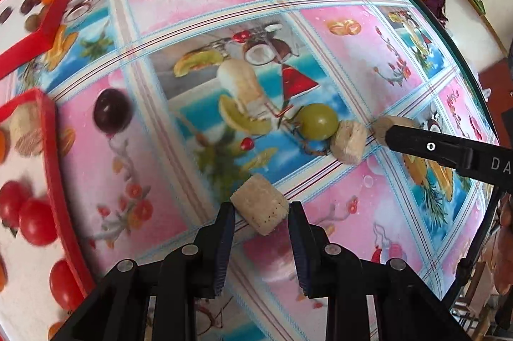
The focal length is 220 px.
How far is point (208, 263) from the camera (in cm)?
7.3
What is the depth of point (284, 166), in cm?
14.3
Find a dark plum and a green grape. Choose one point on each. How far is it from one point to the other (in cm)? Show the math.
Dark plum: at (112, 110), depth ≈ 10.5 cm
Green grape: at (318, 121), depth ≈ 13.4 cm
Offset in the image plane ≈ 12.3 cm
Depth offset = 13.4 − 10.5 = 2.9 cm
Straight-line distance = √(offset in the image plane² + depth offset²) = √(12.3² + 2.9²) = 12.6 cm
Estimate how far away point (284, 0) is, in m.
0.184
